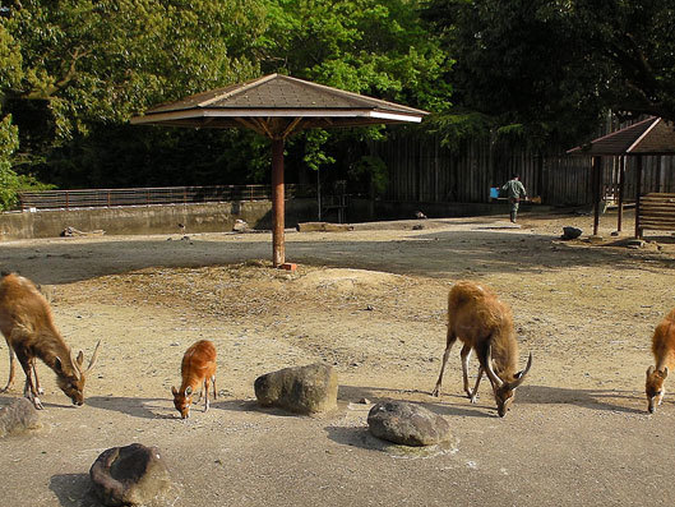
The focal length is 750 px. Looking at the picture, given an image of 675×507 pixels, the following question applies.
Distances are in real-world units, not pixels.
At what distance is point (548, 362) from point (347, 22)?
924 inches

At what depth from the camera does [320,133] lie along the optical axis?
31247 millimetres

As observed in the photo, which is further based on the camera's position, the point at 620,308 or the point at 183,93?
the point at 183,93

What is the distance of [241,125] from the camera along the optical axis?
49.0ft

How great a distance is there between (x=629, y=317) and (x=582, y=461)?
5908mm

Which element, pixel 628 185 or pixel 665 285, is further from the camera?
pixel 628 185

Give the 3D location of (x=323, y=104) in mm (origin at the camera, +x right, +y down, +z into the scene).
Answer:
(-248, -2643, 13265)

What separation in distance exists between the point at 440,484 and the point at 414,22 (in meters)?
29.1

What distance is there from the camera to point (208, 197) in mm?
31714

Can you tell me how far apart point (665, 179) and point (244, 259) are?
1910 centimetres

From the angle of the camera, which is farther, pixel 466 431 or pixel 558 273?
pixel 558 273

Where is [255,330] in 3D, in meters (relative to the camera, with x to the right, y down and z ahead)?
(-1.15, 1.07, 10.46)

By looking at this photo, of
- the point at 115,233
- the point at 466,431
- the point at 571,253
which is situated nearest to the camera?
the point at 466,431

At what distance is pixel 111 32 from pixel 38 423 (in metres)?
9.09

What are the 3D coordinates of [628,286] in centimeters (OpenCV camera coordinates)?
(533, 61, 1358)

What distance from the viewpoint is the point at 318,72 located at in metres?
28.6

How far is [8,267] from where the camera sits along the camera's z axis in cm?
1602

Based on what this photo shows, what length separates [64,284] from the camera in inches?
550

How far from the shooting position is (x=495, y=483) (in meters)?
5.42

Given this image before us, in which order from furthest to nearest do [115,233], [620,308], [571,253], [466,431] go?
[115,233], [571,253], [620,308], [466,431]

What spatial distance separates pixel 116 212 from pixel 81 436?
886 inches

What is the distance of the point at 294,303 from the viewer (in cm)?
1202

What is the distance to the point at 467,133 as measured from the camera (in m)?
30.2
